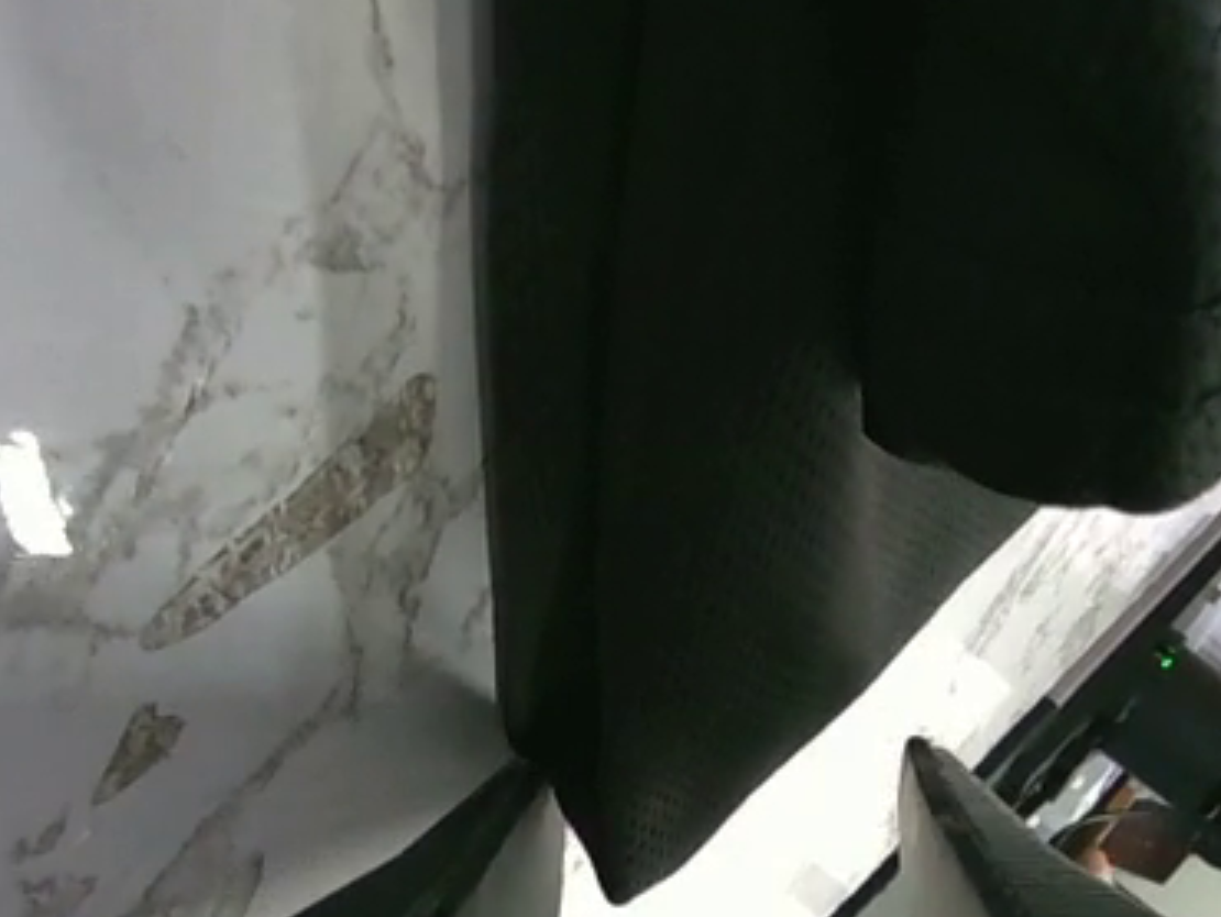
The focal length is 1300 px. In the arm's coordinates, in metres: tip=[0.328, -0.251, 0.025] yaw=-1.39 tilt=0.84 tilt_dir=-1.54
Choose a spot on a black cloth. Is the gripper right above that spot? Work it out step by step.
Black cloth: at (928, 140)
Spot straight below the gripper: (621, 687)
Gap right in the picture ≈ 0.004 m
Gap up in the picture ≈ 0.091 m
Picture right, in the arm's axes = (cos(yaw), sin(yaw)) = (cos(-1.39), sin(-1.39)) = (0.180, -0.984)
Picture up, in the arm's axes = (-sin(yaw), cos(yaw)) = (0.984, 0.180)
Move = gap right × picture right + gap up × picture up = 0.004 × (0.180, -0.984) + 0.091 × (0.984, 0.180) = (0.090, 0.012) m
Goal = tip + move = (0.328, -0.251) + (0.090, 0.012) = (0.418, -0.239) m
Length of the move = √(0.090² + 0.012²) = 0.091 m
Lined up (within 0.02 m)? 0.091 ≥ 0.02, so no
